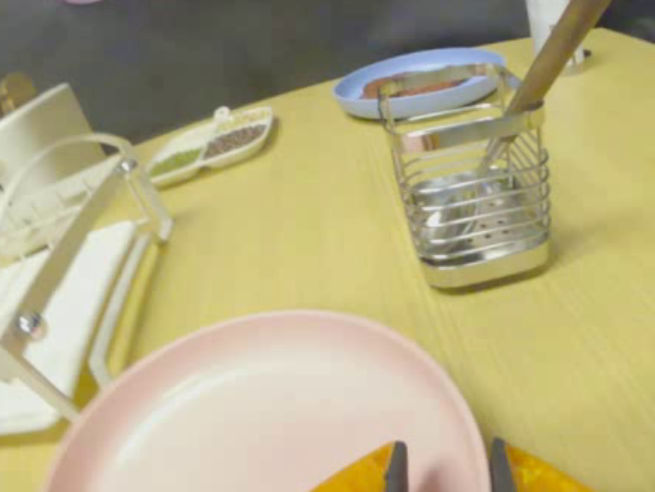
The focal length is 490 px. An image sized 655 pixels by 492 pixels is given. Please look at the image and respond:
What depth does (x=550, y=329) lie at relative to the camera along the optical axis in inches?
9.08

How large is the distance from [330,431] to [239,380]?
0.066 metres

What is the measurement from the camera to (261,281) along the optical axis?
34.6 centimetres

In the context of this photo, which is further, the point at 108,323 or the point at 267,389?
the point at 108,323

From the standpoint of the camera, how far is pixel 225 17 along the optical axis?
2.511 ft

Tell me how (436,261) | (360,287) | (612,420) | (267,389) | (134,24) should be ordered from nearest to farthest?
(612,420) < (267,389) < (436,261) < (360,287) < (134,24)

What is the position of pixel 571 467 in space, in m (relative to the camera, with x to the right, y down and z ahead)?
(0.095, 0.106, 0.164)

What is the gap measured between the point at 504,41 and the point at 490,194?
69.7 cm

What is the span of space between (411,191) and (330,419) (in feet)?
0.437

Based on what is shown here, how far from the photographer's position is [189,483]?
0.204 meters

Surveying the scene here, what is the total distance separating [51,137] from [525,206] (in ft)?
1.668

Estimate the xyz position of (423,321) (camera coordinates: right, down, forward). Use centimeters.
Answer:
(5.2, 4.8, 26.7)

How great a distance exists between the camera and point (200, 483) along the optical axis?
0.666 feet

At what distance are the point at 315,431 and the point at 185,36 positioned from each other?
0.818m

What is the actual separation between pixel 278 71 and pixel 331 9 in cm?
15.7

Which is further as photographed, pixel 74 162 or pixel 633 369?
pixel 74 162

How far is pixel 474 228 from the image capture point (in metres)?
0.254

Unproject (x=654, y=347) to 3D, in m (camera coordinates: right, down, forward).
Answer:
(0.156, 0.057, 0.195)

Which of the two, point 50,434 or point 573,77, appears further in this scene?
point 573,77

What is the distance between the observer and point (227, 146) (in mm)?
550

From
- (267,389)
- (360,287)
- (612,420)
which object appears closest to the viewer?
(612,420)

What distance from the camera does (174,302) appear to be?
1.179 feet

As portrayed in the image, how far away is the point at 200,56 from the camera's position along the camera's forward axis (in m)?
0.811
